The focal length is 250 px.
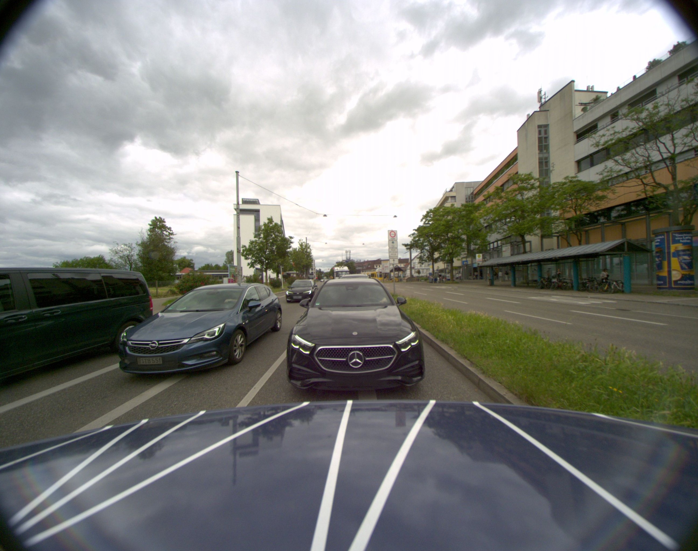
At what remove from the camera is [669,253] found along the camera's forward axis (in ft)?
49.0

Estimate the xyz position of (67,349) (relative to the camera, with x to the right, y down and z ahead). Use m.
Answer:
(-4.91, 1.24, 4.26)

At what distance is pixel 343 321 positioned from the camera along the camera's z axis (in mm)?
3948

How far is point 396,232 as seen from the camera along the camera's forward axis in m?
14.5

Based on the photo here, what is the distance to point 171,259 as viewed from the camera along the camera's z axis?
4912 cm

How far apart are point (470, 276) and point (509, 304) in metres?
43.1

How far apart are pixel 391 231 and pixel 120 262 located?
178 feet

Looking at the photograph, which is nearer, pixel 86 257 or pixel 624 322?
pixel 624 322

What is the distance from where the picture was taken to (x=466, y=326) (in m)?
5.73

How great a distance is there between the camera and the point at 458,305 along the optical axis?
13.6 meters

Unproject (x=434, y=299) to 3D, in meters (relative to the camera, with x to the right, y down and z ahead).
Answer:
(5.72, 1.45, 16.66)

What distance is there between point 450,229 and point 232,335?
37262 mm

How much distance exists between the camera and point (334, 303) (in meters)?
5.46

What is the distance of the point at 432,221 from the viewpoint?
42.9 meters

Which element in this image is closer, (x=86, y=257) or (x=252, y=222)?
(x=86, y=257)

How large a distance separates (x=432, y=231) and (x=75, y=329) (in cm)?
3788

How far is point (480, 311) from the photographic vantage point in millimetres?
11077

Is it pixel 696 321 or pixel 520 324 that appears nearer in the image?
pixel 520 324

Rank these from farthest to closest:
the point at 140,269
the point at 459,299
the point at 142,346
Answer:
the point at 140,269, the point at 459,299, the point at 142,346

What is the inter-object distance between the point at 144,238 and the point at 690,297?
69370 millimetres

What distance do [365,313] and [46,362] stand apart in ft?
17.1

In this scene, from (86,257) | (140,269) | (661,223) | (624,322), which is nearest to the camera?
(624,322)

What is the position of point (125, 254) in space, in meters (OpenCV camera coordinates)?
(-40.69, -4.27, 44.39)
